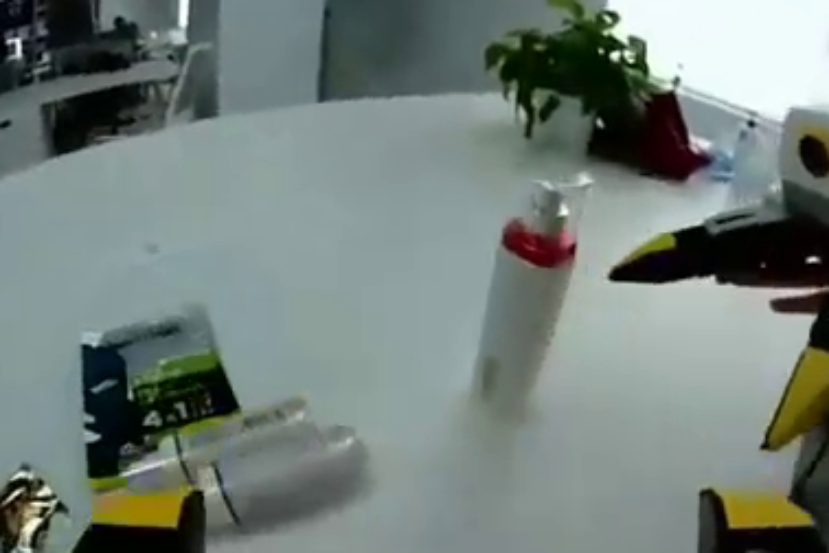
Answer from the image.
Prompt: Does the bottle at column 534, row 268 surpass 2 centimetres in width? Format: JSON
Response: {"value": true}

